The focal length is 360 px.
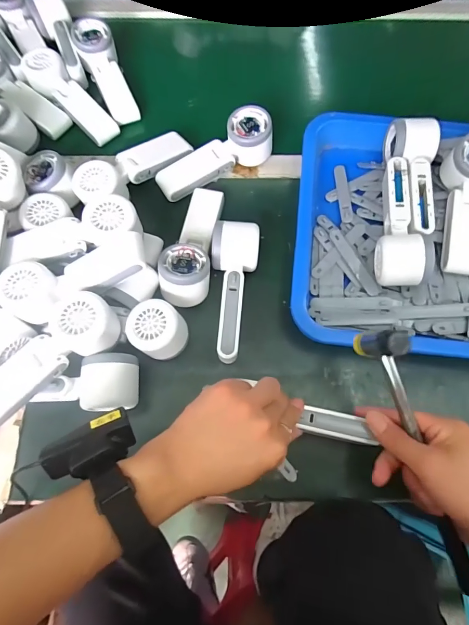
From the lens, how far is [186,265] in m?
0.410

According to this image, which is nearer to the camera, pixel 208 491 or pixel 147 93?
pixel 208 491

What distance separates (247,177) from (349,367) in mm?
294

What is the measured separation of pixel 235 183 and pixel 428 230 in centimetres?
25.5

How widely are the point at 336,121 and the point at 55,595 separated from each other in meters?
0.588

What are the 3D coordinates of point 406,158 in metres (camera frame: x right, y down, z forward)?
(0.219, -0.196, 0.464)

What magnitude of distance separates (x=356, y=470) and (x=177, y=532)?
33.12 inches

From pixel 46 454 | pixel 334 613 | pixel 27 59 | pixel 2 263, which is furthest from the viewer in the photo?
pixel 27 59

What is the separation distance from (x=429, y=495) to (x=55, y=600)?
29.4cm

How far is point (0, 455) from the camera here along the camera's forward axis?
1.306ft

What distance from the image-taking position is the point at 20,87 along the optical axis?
0.541m

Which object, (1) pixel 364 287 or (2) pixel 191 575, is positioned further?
(2) pixel 191 575

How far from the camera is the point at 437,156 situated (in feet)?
1.586

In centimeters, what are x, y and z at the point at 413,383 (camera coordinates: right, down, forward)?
(20.7, 8.3, 42.2)

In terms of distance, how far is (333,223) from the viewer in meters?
0.480

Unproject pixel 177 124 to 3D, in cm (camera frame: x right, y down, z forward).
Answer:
(-9.3, -30.5, 59.2)

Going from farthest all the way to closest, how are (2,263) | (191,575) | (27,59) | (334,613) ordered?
(191,575) → (27,59) → (2,263) → (334,613)

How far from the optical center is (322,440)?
40.2 cm

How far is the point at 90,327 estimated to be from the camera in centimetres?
35.4

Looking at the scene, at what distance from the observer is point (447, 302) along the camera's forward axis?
1.408 ft

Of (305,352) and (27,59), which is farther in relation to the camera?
(27,59)

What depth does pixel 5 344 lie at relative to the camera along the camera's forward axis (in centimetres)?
39.3

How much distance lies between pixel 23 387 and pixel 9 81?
47.5 centimetres
